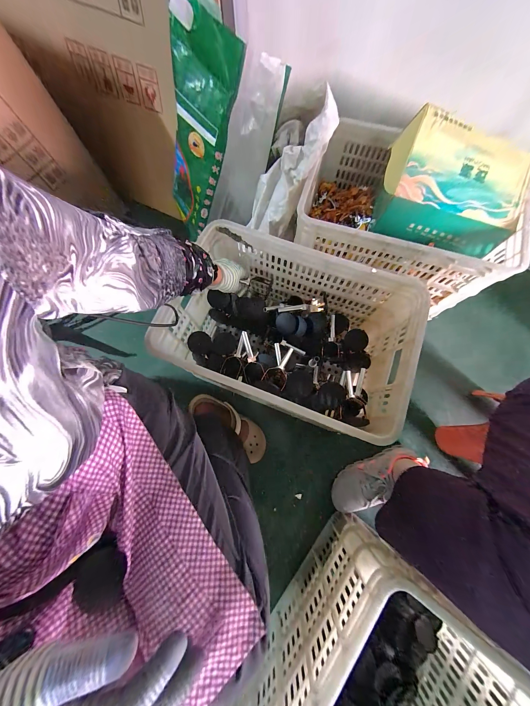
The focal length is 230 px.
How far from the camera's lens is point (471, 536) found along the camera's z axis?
0.397 m

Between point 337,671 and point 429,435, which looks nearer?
point 337,671

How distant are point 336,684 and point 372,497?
1.086ft

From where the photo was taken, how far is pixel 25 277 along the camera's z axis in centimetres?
15.5

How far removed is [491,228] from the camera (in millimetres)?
585

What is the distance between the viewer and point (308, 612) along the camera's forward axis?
501 mm

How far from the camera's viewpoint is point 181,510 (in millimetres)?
319

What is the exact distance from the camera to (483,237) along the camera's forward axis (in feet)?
1.978

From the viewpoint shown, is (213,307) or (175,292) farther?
(213,307)

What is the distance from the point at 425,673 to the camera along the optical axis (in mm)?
553

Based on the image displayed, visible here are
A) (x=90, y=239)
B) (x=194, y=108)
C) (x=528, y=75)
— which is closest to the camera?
(x=90, y=239)

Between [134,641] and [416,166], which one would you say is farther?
[416,166]

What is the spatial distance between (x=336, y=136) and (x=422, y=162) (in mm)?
313

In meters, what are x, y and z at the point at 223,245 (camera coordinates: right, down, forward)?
(-0.115, -0.298, 0.624)

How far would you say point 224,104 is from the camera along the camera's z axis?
1.628ft

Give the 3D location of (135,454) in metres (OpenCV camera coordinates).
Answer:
(-0.184, 0.144, 0.320)

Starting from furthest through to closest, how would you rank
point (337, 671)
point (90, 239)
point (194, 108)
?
point (194, 108)
point (337, 671)
point (90, 239)

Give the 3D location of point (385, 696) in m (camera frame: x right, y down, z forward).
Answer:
(0.280, 0.796, 0.523)

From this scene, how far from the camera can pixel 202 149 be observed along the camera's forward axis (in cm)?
55.0

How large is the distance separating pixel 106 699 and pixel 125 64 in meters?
1.238

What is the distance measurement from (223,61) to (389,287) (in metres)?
0.581

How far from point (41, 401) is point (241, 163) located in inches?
27.66

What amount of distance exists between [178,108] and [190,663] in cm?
91.3
